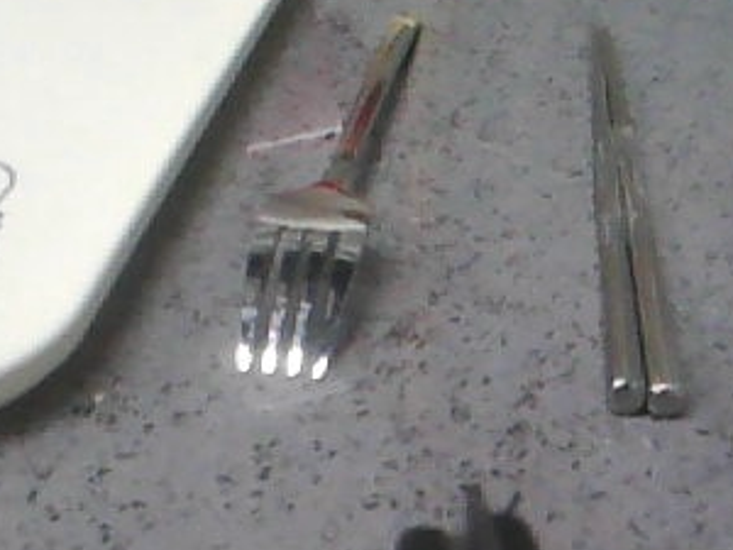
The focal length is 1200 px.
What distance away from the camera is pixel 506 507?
7.98 inches

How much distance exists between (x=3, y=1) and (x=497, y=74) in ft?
0.51

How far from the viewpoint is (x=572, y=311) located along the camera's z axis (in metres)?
0.25

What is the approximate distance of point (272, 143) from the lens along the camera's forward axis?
0.31 m

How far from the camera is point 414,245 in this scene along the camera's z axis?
10.71 inches

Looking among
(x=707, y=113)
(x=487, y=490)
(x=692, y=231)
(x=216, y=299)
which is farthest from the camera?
(x=707, y=113)

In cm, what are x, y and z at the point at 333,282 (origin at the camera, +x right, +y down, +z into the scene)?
(-0.7, 0.2, 24.6)

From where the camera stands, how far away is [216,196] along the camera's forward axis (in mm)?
290

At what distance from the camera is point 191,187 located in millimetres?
293

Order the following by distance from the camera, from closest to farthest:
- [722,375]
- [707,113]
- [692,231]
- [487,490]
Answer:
[487,490]
[722,375]
[692,231]
[707,113]

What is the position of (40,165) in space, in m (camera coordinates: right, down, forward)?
(-0.078, -0.027, 0.298)

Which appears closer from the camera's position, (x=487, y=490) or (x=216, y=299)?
(x=487, y=490)

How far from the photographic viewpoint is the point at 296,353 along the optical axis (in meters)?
0.24

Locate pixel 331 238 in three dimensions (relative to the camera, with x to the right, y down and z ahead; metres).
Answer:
(-0.007, -0.008, 0.255)

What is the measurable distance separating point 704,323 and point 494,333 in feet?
0.15

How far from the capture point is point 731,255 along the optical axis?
0.27 m

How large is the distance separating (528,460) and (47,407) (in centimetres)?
8.8

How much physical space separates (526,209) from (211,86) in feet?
0.28

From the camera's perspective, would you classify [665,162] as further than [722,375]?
Yes

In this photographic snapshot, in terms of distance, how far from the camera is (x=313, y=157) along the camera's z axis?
1.010ft

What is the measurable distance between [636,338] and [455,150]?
9.2 cm

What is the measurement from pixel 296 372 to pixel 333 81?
0.445 ft
